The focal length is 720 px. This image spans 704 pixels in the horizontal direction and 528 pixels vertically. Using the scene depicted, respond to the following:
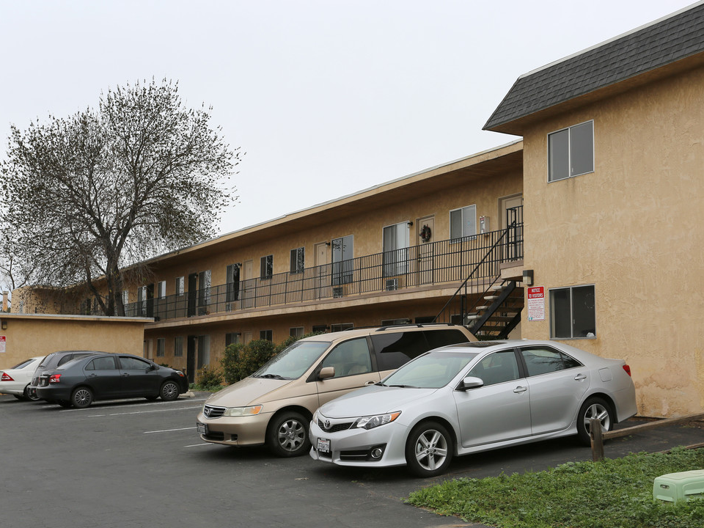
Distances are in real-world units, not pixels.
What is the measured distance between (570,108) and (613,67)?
4.57 feet

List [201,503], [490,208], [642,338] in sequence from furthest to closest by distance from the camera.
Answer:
[490,208]
[642,338]
[201,503]

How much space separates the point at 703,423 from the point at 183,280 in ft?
101

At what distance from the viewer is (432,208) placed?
70.1 feet

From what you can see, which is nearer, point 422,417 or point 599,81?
point 422,417

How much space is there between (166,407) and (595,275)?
39.3ft

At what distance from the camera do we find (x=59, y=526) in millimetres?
6771

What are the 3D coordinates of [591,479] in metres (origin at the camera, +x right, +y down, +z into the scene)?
(2.52, 2.26, 7.50)

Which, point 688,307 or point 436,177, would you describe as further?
point 436,177

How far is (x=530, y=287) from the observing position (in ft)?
48.7

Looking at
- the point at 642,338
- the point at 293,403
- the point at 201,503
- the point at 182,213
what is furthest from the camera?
the point at 182,213

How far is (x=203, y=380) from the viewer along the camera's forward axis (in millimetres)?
27287

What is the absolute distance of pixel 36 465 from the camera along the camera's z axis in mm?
10607

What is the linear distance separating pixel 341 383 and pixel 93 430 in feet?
22.4

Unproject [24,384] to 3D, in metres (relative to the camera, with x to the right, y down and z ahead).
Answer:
(-10.49, 3.86, 23.11)

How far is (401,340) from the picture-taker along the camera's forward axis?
11716 millimetres

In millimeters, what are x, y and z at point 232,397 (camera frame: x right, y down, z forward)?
(-1787, 1985, 10714)

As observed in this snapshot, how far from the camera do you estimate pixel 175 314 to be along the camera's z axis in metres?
37.1

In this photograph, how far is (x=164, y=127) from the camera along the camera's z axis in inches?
1366

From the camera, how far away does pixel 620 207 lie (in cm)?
1321

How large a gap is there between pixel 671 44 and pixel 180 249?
26335 mm

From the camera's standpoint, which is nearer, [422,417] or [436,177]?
[422,417]

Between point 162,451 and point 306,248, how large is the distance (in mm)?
16488
